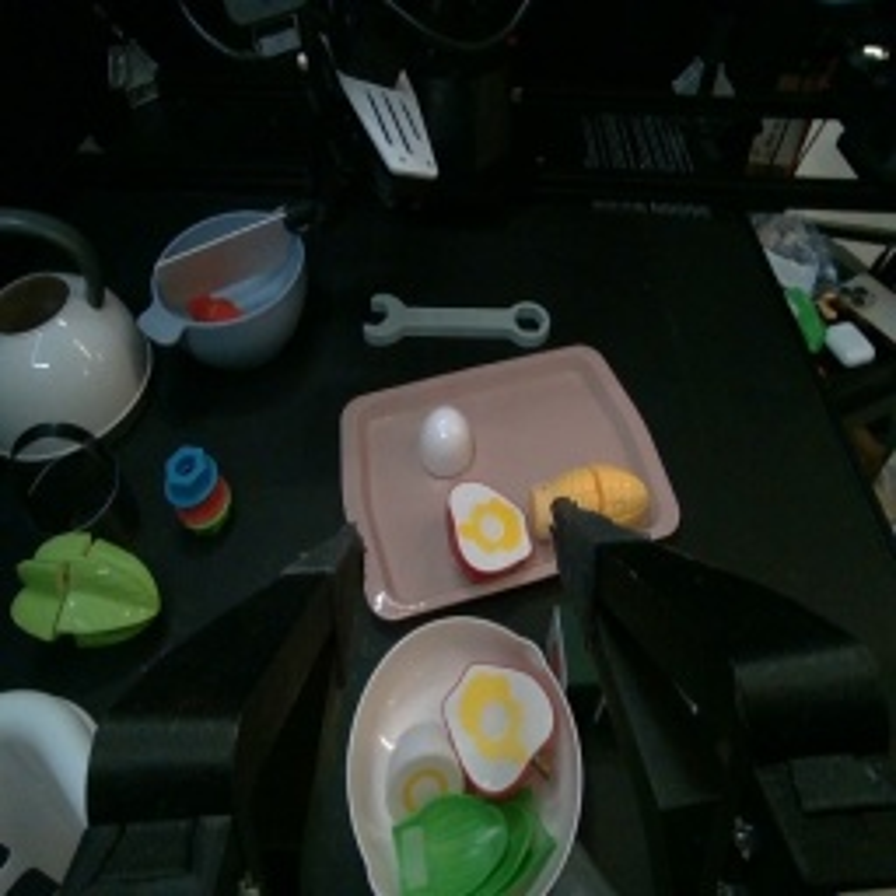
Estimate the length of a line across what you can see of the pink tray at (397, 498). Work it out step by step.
Real span ≈ 22.9 cm
Opposite edges: (348, 517), (649, 436)
Span in the image = √((649 − 348)² + (517 − 436)²) = 312 px
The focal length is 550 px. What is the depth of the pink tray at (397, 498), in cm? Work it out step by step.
Depth = focal length × real span ÷ span in the image = 550 × 22.9 ÷ 312 = 40.4 cm
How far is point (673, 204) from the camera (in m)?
0.591
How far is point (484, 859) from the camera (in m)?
0.238
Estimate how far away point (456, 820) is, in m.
0.249
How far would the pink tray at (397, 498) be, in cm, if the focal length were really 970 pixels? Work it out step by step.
Depth = focal length × real span ÷ span in the image = 970 × 22.9 ÷ 312 = 71.2 cm
